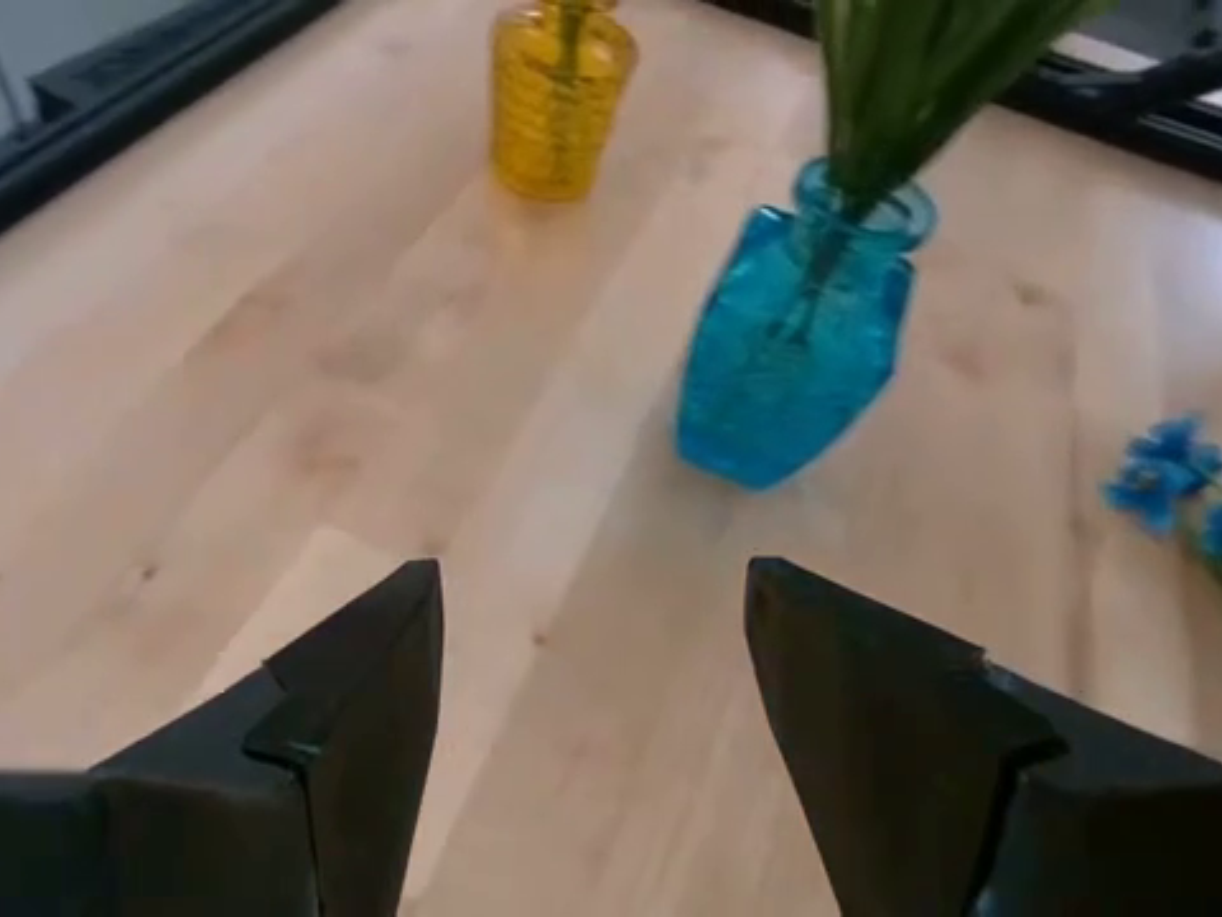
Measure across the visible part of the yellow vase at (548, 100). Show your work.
Actual size ~ 6.6 cm
Endpoints: (493, 99), (620, 102)
Size in the image = sqrt((620 - 493)**2 + (102 - 99)**2) = 127 px
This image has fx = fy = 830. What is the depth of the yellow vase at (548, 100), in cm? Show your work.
Depth = focal length * actual size / size in the image = 830 * 6.6 / 127 = 43.1 cm
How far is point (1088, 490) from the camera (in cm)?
38.1
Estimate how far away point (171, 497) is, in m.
0.312
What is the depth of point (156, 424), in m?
0.331
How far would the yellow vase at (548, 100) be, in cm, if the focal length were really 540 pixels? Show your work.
Depth = focal length * actual size / size in the image = 540 * 6.6 / 127 = 28.1 cm
